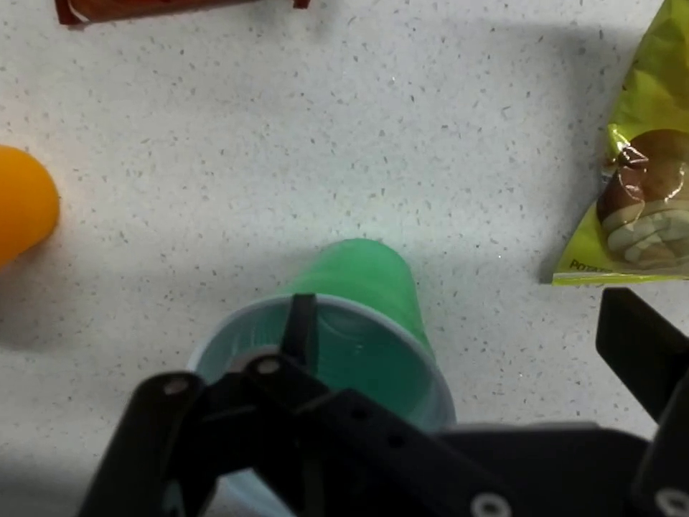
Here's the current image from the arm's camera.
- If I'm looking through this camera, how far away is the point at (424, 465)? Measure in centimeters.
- It's roughly 7.7 centimeters from the lens.
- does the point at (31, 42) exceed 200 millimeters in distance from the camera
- Yes.
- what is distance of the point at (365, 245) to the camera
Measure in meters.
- Close to 0.258 meters.
